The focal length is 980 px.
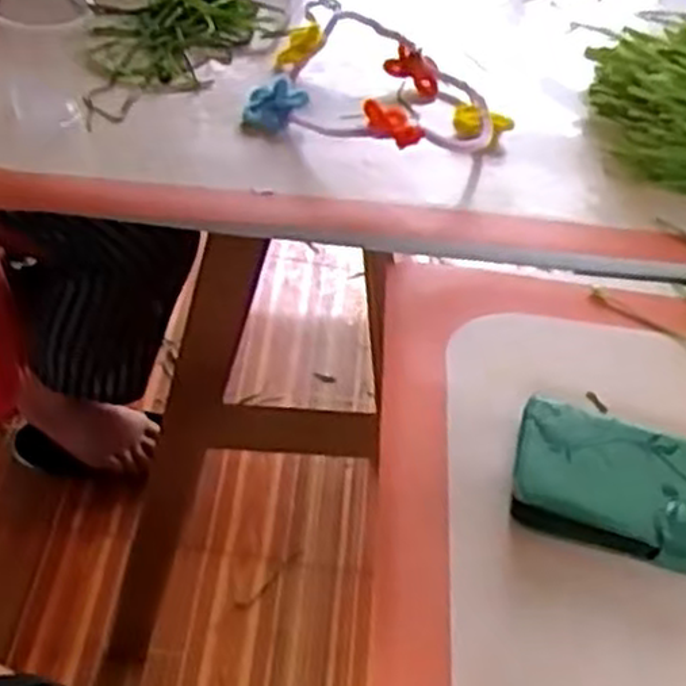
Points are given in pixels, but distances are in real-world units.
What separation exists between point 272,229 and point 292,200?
0.077 ft

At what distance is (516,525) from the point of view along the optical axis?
480 mm

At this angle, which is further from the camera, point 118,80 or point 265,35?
point 265,35

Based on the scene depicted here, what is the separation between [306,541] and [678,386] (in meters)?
0.79

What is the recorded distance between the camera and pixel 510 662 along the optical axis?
0.44 meters

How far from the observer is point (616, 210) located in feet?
2.27

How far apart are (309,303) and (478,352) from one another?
42.55 inches

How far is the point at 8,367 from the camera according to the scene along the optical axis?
1345 millimetres

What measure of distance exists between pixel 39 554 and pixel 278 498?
1.019ft

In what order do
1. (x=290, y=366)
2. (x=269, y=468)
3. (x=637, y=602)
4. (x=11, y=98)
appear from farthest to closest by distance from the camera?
(x=290, y=366), (x=269, y=468), (x=11, y=98), (x=637, y=602)

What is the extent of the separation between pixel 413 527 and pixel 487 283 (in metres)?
0.18

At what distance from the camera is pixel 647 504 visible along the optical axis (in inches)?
18.91

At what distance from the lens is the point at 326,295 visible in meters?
1.61

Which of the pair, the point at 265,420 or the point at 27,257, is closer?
the point at 265,420

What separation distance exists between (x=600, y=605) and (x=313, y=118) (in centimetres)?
38.0

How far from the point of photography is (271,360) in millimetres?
1516

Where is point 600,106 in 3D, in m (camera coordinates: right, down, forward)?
(0.197, -0.181, 0.757)

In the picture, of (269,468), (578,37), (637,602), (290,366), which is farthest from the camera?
(290,366)

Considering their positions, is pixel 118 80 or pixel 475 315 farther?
pixel 118 80

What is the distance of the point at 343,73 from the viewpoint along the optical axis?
2.395 ft

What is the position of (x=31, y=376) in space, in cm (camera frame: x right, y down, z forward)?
(-41.7, 4.6, 131.8)

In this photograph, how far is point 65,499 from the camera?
1250 millimetres

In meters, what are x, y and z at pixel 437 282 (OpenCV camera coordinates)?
(0.058, -0.037, 0.599)
